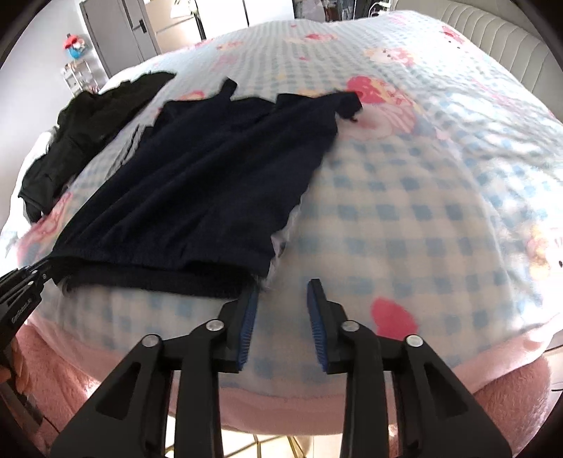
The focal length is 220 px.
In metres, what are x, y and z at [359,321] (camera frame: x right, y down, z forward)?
(0.047, 0.055, 0.114)

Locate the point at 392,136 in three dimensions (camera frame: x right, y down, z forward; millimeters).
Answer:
(122, -101, 197)

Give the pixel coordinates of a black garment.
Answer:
[88,130]

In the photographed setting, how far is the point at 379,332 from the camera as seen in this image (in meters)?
0.109

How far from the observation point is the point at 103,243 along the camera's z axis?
152 millimetres

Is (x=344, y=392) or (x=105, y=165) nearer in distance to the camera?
(x=344, y=392)

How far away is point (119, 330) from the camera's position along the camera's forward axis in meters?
0.128

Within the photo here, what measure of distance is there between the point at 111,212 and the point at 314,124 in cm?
21.7

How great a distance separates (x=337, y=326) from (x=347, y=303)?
0.044 metres

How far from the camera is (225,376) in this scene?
0.369 ft

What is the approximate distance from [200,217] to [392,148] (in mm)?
189

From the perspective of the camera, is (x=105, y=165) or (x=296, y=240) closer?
(x=296, y=240)

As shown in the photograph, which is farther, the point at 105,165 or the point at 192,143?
the point at 105,165

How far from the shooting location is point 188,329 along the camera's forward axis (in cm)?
12.7

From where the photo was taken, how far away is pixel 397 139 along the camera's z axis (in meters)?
0.193

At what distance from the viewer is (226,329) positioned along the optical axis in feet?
0.250

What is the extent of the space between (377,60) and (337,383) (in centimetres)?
58.0

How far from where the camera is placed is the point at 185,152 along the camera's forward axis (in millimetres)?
197

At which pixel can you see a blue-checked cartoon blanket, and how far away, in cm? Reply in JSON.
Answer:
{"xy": [404, 211], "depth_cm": 14.1}
